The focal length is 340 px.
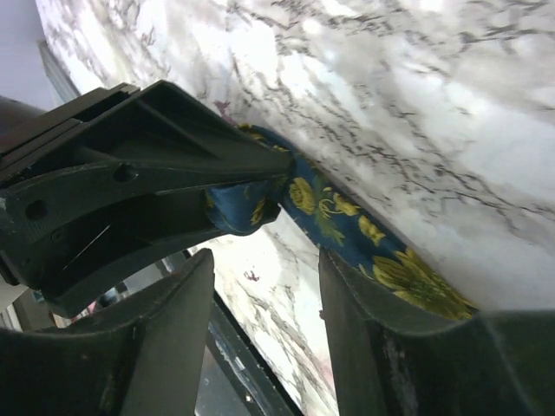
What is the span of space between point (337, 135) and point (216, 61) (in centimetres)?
10.3

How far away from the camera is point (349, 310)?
8.3 cm

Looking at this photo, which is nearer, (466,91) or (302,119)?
(466,91)

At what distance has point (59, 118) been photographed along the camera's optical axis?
140 millimetres

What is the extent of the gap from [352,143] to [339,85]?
2.6 cm

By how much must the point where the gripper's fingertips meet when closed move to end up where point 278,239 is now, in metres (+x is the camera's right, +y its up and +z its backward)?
(0.005, -0.001, -0.082)

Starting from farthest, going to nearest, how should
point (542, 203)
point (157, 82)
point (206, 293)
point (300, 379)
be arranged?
point (300, 379), point (157, 82), point (206, 293), point (542, 203)

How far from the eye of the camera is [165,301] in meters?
0.088

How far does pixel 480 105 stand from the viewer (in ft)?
0.351

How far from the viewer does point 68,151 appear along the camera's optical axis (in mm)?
129

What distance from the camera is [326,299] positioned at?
0.399 feet

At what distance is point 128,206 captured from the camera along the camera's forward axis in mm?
185

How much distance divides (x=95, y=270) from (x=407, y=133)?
0.147 metres

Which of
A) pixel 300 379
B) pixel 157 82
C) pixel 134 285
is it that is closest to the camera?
pixel 157 82

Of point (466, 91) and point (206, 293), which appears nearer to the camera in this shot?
point (466, 91)

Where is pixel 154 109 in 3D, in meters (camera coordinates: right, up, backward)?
(-0.060, 0.048, -0.163)

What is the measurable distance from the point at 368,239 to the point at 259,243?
0.112 meters

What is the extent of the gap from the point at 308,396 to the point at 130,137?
9.77 inches

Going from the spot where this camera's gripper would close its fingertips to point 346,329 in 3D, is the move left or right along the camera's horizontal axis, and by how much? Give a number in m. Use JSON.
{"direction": "right", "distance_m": 0.023}

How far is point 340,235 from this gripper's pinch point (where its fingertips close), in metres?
0.040

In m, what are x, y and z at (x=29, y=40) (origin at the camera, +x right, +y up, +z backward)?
(-0.462, 0.313, -0.622)

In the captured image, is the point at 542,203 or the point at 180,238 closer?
the point at 542,203

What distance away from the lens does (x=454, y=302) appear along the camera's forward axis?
0.136 m

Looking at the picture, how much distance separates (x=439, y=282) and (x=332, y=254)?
0.048 metres

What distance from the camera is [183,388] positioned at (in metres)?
0.098

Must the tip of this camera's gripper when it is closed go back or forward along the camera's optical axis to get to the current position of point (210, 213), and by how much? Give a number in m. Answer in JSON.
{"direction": "forward", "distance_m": 0.033}

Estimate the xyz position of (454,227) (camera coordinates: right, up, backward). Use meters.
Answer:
(0.067, -0.007, -0.129)
